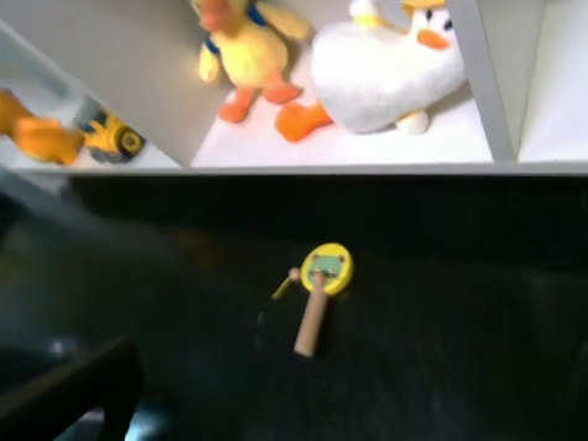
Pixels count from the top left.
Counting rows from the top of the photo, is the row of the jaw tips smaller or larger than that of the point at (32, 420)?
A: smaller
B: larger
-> A
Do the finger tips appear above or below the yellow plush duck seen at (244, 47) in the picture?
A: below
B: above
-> A
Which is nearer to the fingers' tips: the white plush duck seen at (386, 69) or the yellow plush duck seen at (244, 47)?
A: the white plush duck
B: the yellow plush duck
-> A
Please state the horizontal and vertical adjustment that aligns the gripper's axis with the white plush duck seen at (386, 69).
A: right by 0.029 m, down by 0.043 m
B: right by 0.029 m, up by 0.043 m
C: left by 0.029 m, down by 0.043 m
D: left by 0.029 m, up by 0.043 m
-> B
